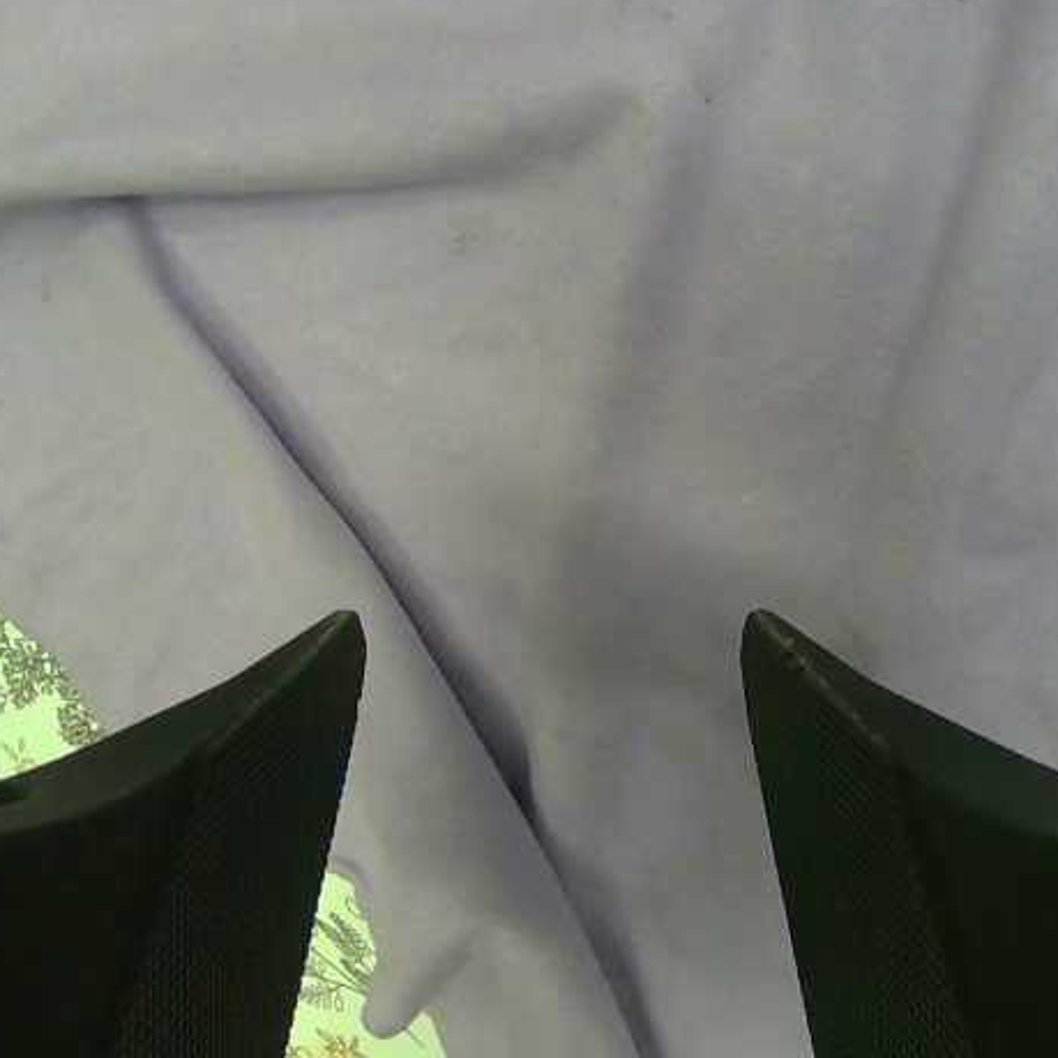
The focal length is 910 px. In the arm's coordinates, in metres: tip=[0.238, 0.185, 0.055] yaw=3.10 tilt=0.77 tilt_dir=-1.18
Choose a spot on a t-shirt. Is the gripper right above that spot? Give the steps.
T-shirt: pixel (554, 314)
Going straight down, the gripper lands at: (633, 571)
Error right in the image ≈ -0.017 m
Error up in the image ≈ 0.052 m
Image right, in the arm's axes = (cos(yaw), sin(yaw)) = (cos(3.10), sin(3.10)) = (-0.999, 0.042)
Image up, in the arm's axes = (-sin(yaw), cos(yaw)) = (-0.042, -0.999)
Move = error right × image right + error up × image up = -0.017 × (-0.999, 0.042) + 0.052 × (-0.042, -0.999) = (0.015, -0.053) m
Goal = tip + move = (0.238, 0.185) + (0.015, -0.053) = (0.253, 0.132) m
Length of the move = √(0.015² + (-0.053)²) = 0.055 m
Lined up (within 0.02 m)? 0.055 ≥ 0.02, so no
